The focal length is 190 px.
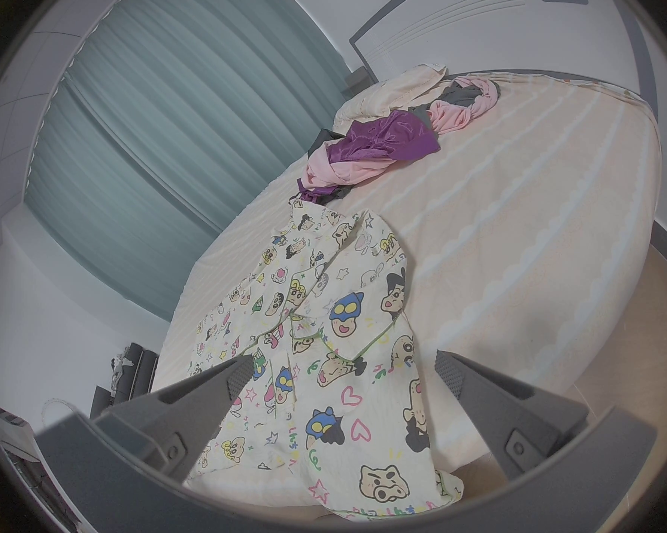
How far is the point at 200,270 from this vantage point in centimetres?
108.1

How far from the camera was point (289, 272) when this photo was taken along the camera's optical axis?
1.272ft

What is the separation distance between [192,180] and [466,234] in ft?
5.924

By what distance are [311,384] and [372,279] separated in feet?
0.490

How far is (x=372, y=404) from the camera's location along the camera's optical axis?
14.7cm

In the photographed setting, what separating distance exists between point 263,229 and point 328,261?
0.462 metres

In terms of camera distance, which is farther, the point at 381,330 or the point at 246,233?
the point at 246,233

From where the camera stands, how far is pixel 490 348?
0.423 ft

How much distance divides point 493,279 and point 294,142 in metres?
1.634

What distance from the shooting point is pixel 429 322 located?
0.178 meters

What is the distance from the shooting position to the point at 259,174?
1.426m

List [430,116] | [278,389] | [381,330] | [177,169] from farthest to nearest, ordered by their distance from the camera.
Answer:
1. [177,169]
2. [430,116]
3. [278,389]
4. [381,330]

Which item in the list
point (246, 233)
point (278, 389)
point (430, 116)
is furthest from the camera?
point (246, 233)

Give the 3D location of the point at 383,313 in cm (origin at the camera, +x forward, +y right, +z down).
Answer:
(20.2, 5.4, 5.1)

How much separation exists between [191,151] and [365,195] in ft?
5.140

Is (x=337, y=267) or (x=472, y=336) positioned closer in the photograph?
(x=472, y=336)

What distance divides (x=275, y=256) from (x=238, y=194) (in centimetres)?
133.1

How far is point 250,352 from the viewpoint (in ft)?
1.045

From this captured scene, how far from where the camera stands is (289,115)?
1.230m

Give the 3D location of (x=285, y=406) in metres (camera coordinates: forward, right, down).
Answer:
(0.205, -0.059, 0.173)

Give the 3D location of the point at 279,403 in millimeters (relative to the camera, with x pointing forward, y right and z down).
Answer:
(216, -71, 177)

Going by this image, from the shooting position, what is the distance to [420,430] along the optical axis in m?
0.120

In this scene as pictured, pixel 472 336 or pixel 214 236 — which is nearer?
pixel 472 336
